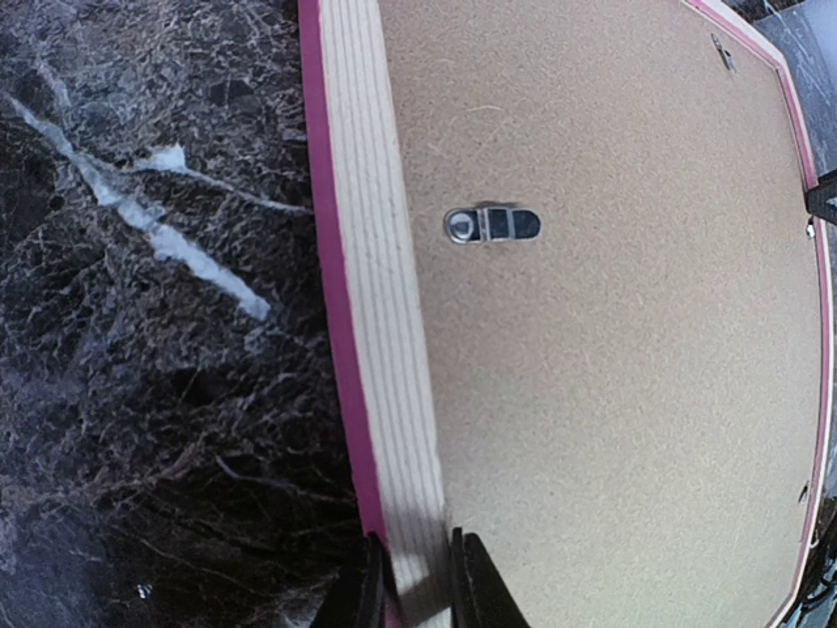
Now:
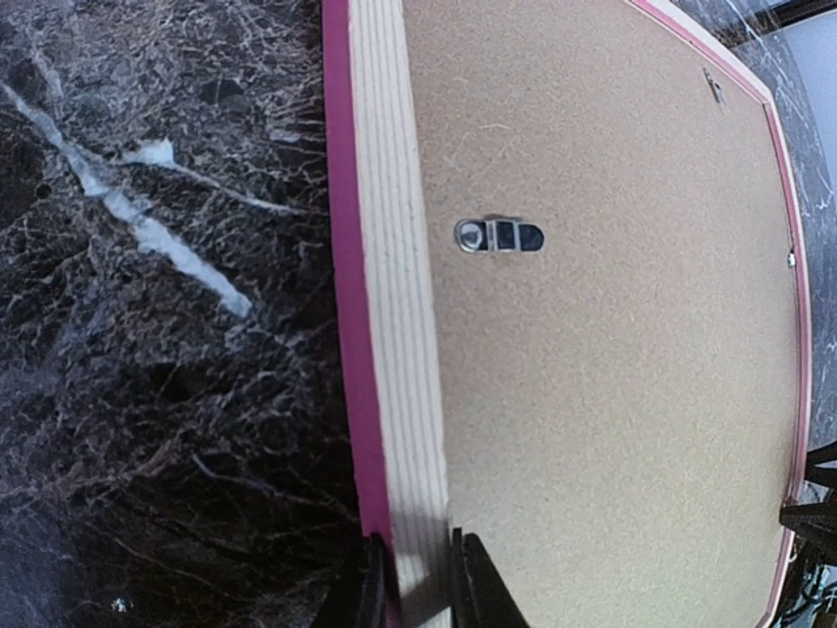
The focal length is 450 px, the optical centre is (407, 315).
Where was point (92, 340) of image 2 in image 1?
[112, 349]
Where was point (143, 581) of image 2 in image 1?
[170, 580]
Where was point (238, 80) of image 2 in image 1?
[247, 80]
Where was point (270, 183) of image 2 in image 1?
[284, 184]
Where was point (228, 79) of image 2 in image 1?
[237, 79]
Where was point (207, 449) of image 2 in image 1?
[230, 451]
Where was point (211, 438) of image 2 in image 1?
[234, 441]
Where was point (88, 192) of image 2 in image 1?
[101, 202]
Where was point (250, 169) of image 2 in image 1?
[263, 170]
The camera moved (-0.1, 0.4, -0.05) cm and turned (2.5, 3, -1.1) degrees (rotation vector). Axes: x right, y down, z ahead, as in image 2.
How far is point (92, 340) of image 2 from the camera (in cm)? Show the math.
Match in image 1: (112, 349)
Lens distortion: too large to triangulate
Estimated depth ≈ 7.7 cm
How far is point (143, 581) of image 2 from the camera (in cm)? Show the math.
Match in image 1: (170, 580)
Lens distortion: too large to triangulate
Estimated depth ≈ 7.8 cm
